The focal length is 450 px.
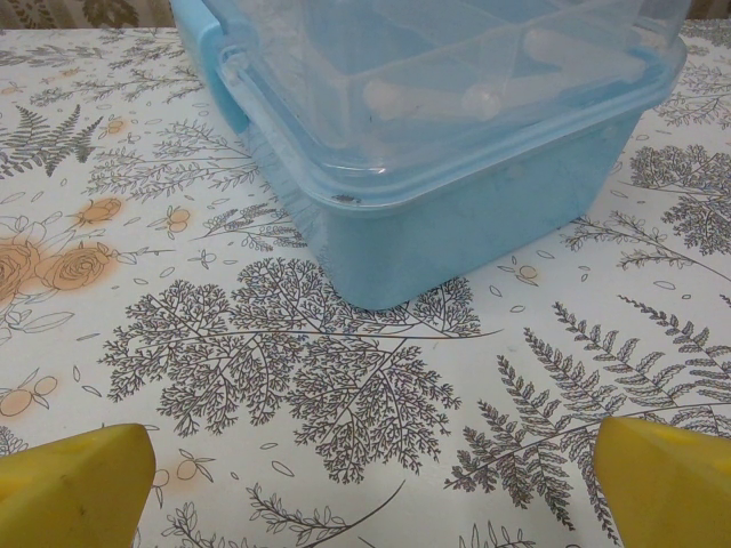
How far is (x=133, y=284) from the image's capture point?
0.204 meters

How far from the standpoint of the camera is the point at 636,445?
81mm

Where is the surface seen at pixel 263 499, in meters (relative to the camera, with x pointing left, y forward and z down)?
(0.035, 0.146, 0.074)

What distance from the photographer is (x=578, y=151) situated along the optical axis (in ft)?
0.551

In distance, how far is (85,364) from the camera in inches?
7.03

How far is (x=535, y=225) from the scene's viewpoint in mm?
199

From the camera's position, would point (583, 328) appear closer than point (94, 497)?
No

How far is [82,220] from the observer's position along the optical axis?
0.231 meters

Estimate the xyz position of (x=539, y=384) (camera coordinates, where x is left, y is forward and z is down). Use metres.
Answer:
(-0.065, 0.168, 0.042)

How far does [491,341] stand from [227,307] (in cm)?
11.3

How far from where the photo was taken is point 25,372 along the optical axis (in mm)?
177

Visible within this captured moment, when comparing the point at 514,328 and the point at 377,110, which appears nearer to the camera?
the point at 377,110

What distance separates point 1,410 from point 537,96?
22.5 centimetres

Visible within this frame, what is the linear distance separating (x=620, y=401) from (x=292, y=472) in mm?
121

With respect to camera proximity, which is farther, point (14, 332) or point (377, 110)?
point (14, 332)

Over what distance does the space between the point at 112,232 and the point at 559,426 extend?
223 millimetres

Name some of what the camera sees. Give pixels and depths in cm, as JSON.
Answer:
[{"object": "case", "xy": [457, 148], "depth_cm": 13.8}]

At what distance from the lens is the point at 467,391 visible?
167 millimetres
